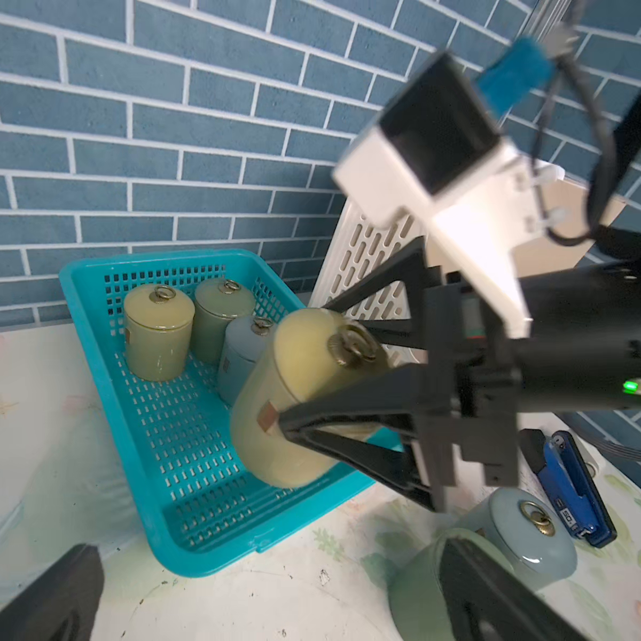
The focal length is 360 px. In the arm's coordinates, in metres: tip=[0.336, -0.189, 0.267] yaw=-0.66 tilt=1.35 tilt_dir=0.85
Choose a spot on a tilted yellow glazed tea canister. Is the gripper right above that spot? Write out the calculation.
Tilted yellow glazed tea canister: at (298, 389)
Going straight down, the gripper lands: below the image
Offset right in the image ≈ 0.020 m
Offset up in the image ≈ 0.077 m
Image right, in the arm's axes = (cos(yaw), sin(yaw)) = (cos(-0.66), sin(-0.66)) = (0.790, -0.613)
Image up, in the arm's axes = (-sin(yaw), cos(yaw)) = (0.613, 0.790)
Move = offset right × image right + offset up × image up = 0.020 × (0.790, -0.613) + 0.077 × (0.613, 0.790) = (0.063, 0.049) m
Target = tip + move = (0.336, -0.189) + (0.063, 0.049) = (0.399, -0.140) m
Length of the move = √(0.063² + 0.049²) = 0.080 m
Lined up (within 0.02 m)? 0.080 ≥ 0.02, so no
